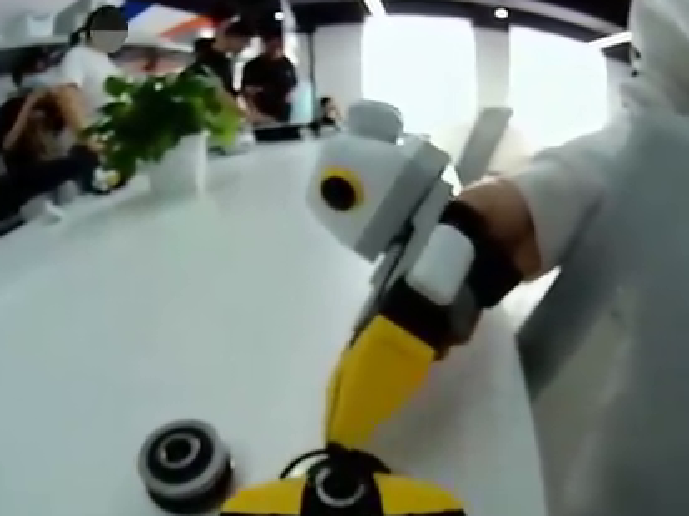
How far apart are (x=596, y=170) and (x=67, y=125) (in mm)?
1528

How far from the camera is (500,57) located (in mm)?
4305

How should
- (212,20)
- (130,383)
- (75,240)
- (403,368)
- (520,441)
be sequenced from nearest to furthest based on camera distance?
(403,368) < (520,441) < (130,383) < (75,240) < (212,20)

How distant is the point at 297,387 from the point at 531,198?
18.4cm

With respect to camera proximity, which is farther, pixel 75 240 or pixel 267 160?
pixel 267 160

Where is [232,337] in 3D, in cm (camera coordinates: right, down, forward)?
(-7.8, 5.3, 23.1)

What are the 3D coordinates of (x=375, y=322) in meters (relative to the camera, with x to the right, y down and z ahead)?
(0.011, 0.023, 0.127)

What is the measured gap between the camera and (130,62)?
2.43 metres

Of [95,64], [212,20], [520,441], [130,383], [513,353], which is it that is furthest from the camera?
[212,20]

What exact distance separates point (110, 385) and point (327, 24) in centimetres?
581.5

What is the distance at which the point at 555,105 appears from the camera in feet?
14.03

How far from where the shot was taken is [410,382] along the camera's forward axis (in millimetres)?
121

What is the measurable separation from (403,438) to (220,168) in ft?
3.42

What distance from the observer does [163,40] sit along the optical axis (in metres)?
2.38

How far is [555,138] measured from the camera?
4473 millimetres

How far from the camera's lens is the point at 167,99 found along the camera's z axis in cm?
59.8

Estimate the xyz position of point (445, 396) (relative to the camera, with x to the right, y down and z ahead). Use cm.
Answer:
(5.6, 7.4, 17.7)

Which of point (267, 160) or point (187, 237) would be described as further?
point (267, 160)

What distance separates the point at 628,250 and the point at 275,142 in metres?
1.90

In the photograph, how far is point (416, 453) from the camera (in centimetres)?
14.3

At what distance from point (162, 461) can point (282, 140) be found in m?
1.97

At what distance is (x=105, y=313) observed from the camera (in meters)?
0.26

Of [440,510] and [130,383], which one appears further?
[130,383]
